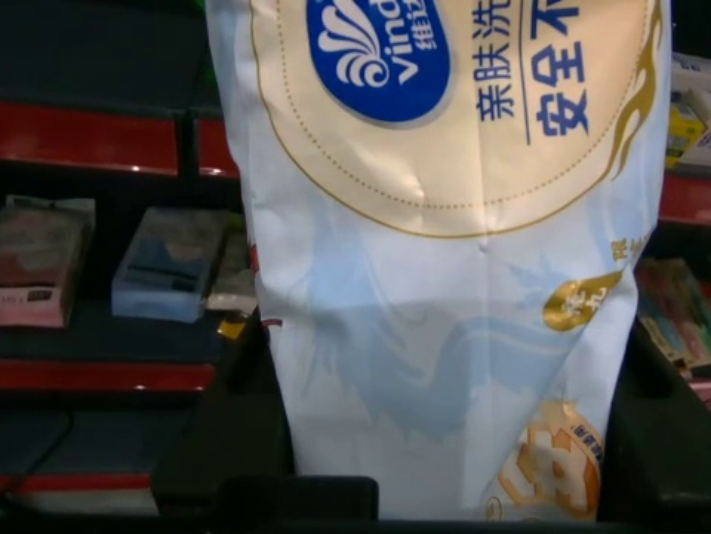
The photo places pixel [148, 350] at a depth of 677 millimetres.
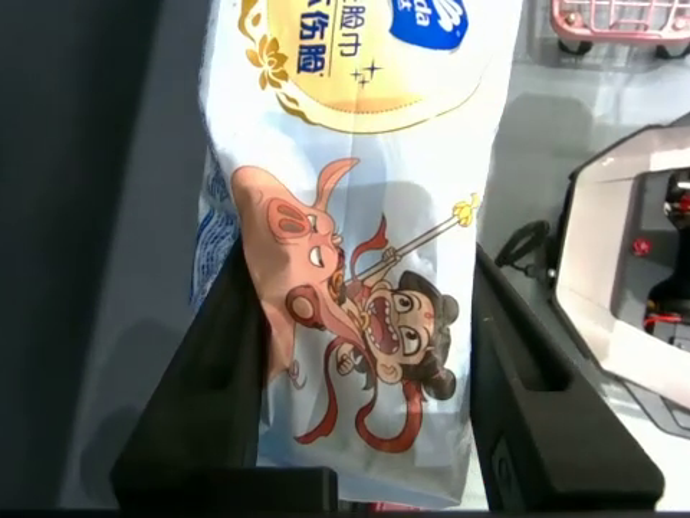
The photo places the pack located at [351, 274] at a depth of 88 millimetres.
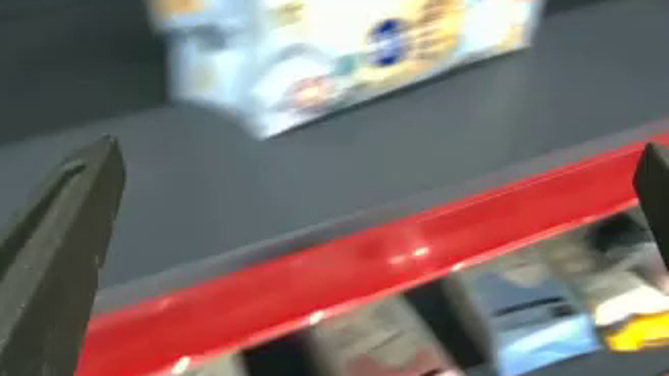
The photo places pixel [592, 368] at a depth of 731 millimetres.
